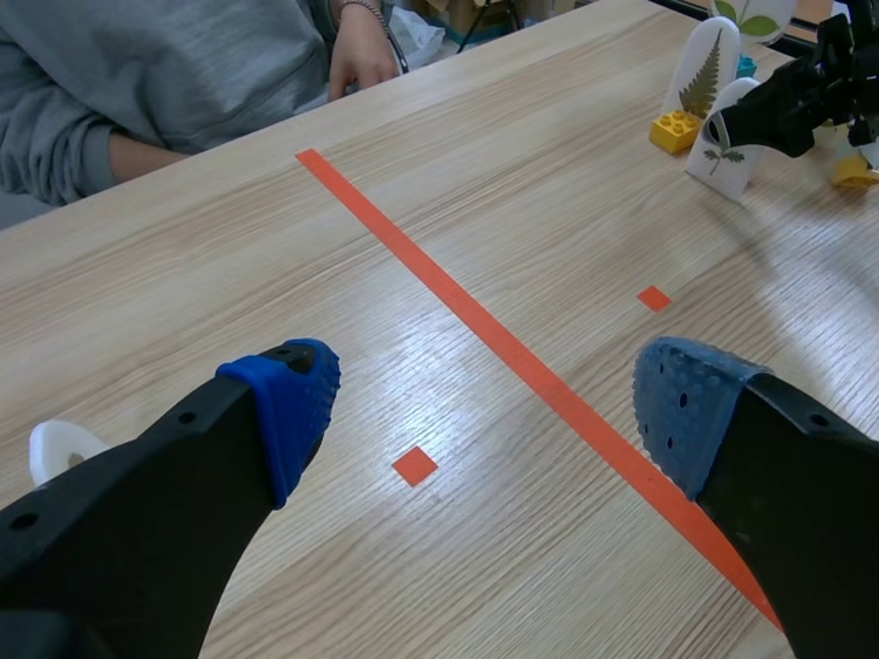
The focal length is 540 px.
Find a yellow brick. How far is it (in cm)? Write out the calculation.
Position in the image: (673, 131)
Opposite edges: (664, 150), (683, 111)
Apparent size = √((683 - 664)² + (150 - 111)²) = 43 px
Real size ≈ 4.0 cm
Depth = focal length · real size / apparent size = 540 · 4.0 / 43 = 50.2 cm
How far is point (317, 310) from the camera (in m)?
0.40
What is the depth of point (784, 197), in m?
0.47
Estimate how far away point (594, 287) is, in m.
0.41
